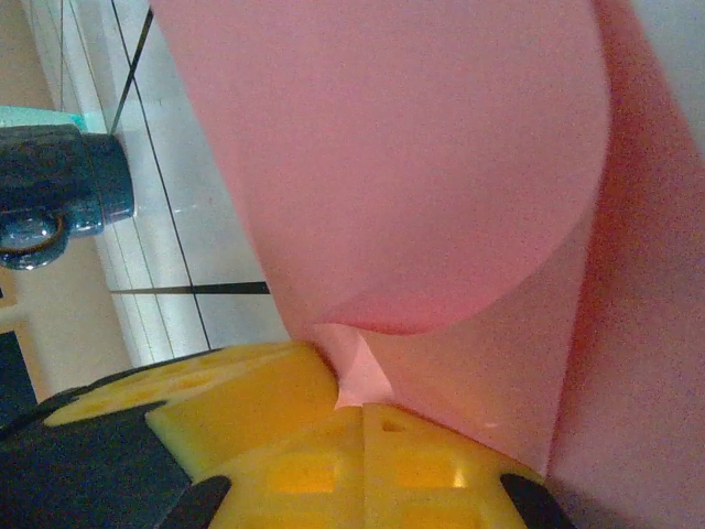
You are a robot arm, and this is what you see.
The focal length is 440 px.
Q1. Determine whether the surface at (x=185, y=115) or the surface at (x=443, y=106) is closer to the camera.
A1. surface at (x=443, y=106)

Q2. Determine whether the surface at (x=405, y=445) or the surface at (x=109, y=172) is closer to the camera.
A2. surface at (x=405, y=445)

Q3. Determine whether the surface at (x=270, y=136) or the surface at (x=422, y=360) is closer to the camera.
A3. surface at (x=422, y=360)

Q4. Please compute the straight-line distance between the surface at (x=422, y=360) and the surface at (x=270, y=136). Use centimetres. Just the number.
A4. 6.3

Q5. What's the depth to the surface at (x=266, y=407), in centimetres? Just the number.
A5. 9.3

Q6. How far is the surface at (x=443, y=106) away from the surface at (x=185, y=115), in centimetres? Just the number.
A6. 11.6

